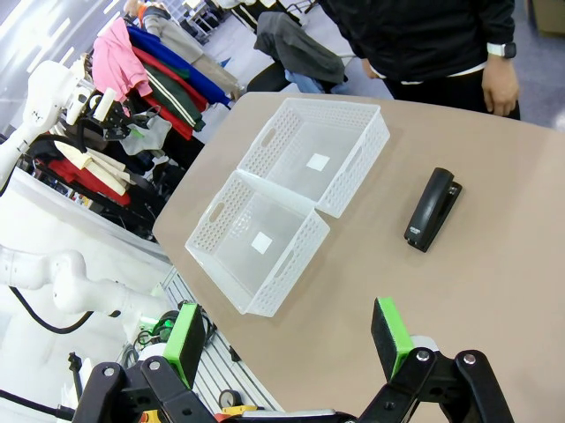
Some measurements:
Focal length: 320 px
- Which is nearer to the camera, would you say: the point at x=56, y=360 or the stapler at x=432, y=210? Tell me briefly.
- The stapler at x=432, y=210 sits closer.
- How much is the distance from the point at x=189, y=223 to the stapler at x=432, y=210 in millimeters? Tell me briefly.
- Estimated: 688 millimetres.
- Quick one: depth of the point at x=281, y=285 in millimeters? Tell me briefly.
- The camera is 535 millimetres from the point at x=281, y=285.
